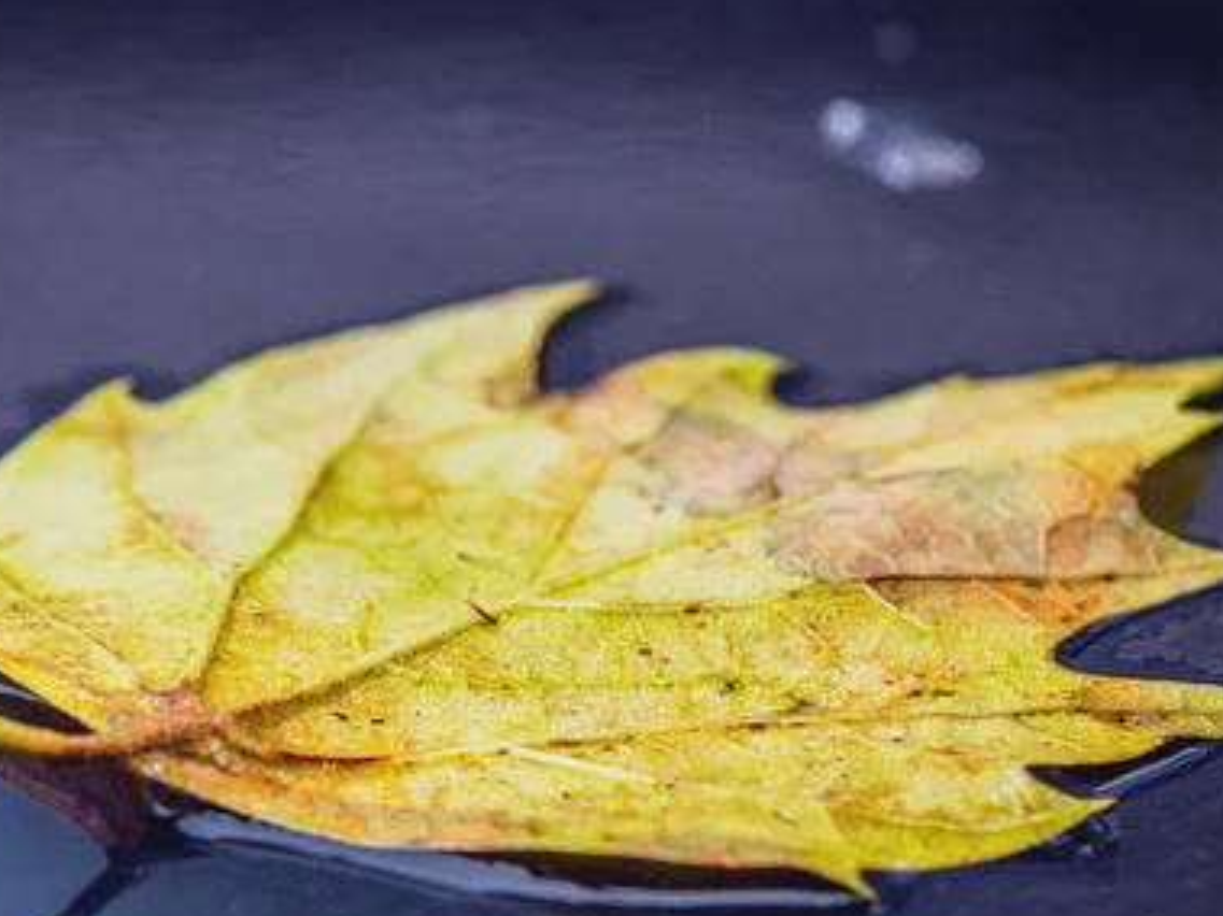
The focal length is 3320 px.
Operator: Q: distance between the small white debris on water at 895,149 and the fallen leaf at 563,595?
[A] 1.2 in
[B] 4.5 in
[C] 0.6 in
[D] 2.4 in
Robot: [B] 4.5 in
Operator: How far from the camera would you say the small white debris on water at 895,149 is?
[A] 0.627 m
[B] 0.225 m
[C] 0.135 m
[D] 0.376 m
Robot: [D] 0.376 m
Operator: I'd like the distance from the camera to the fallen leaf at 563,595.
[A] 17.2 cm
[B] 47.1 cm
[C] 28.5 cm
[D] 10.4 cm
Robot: [C] 28.5 cm
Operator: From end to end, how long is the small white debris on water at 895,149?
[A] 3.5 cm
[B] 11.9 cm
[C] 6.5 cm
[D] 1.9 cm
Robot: [D] 1.9 cm
